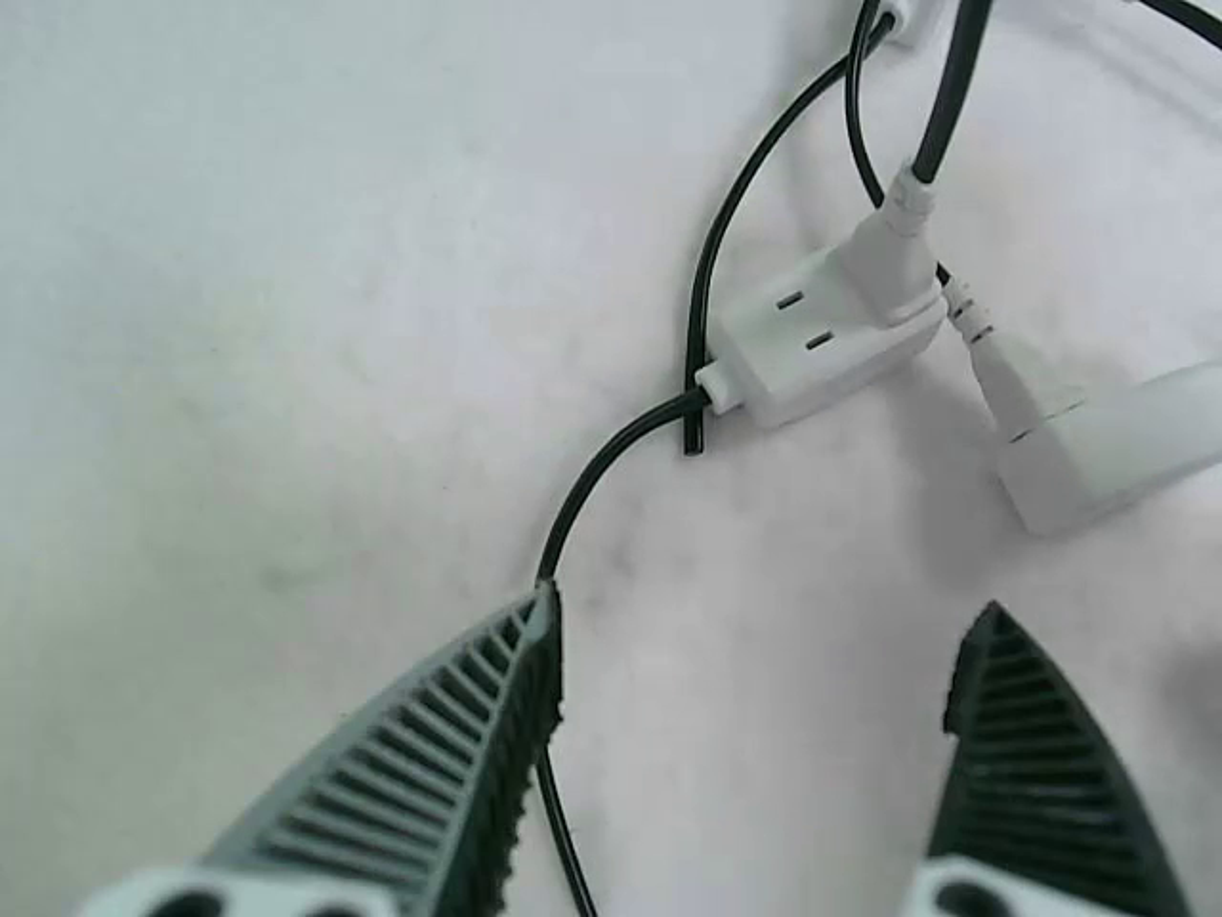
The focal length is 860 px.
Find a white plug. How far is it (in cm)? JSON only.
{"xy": [854, 310], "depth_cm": 18.9}
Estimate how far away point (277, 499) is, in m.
0.21
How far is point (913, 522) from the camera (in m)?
0.20
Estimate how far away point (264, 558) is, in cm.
20.2
